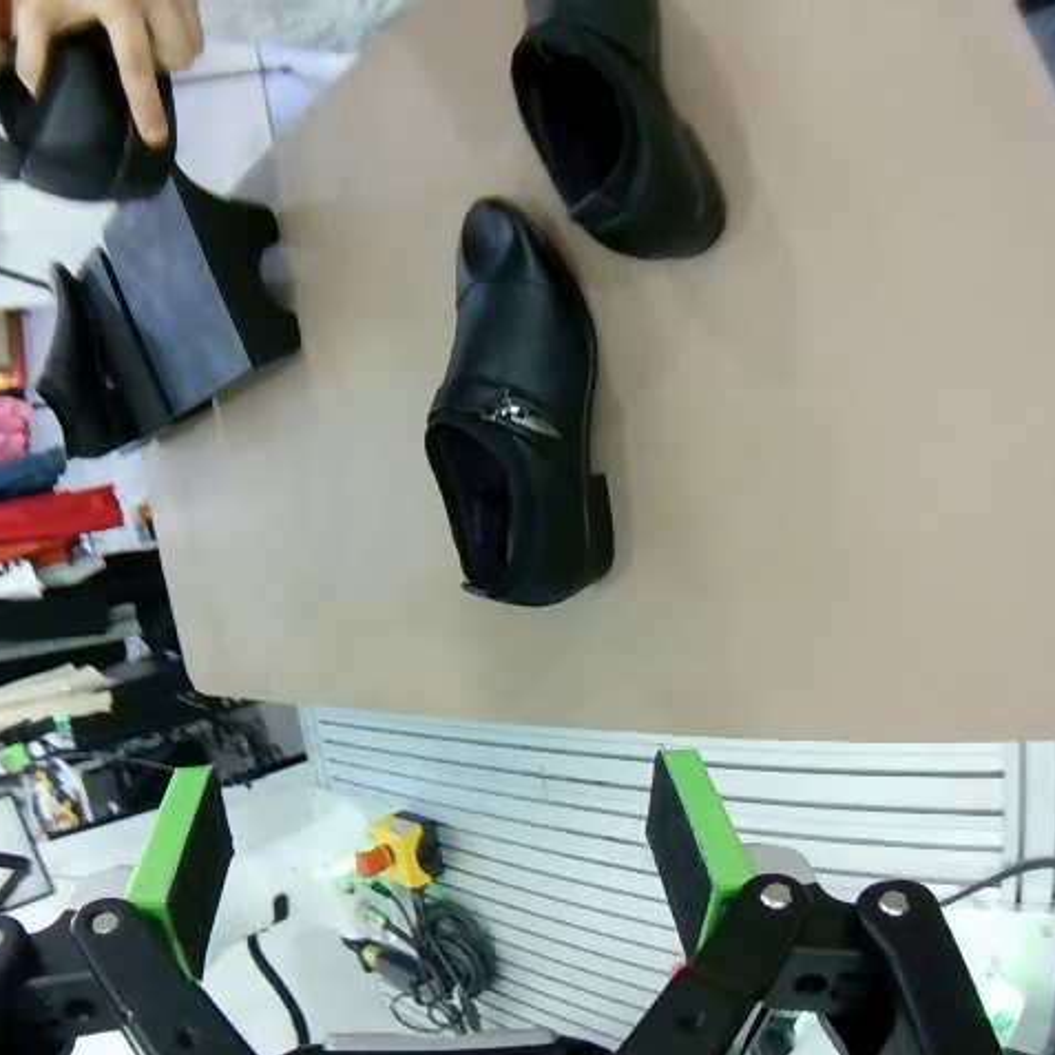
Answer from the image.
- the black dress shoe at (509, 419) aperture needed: 102 mm
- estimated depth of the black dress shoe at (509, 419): 472 mm
